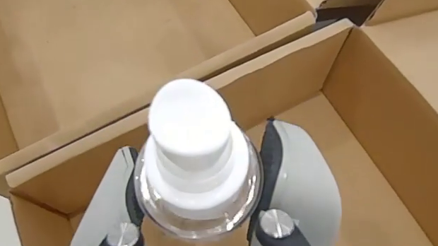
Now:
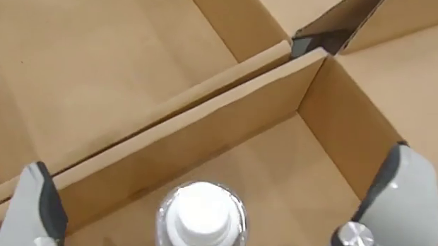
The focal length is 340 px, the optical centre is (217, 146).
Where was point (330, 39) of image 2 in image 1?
[355, 13]
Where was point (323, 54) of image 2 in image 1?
[349, 25]
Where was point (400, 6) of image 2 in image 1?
out of view
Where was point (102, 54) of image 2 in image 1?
[126, 36]
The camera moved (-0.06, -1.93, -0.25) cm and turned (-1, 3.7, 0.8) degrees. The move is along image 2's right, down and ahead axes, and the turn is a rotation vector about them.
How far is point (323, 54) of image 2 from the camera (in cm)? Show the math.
In image 1: (349, 25)
Lens distortion: small
With the camera's turn undone = (349, 25) rotated by (1, -3.7, -0.8) degrees = (323, 19)
Disparity in y = 19 - 54 = -35 px
Pixels from centre = 19 - 146 = -127 px
Depth = (focal length * move down - pixels from centre * move ahead) / disparity = (340 * (-1.93) - (-127) * (-0.25)) / (-35) = (-656.2 - 31.75) / (-35) = -687.95 / (-35) = 19.7 cm
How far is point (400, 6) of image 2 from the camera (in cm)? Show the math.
In image 1: out of view, so can't triangulate
Depth by eye ~ 18.7 cm
